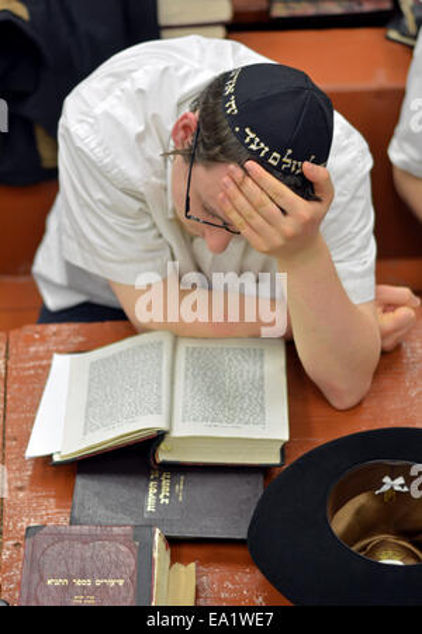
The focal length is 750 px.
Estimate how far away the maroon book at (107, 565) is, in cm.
110.3
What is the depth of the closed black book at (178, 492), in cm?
126.4
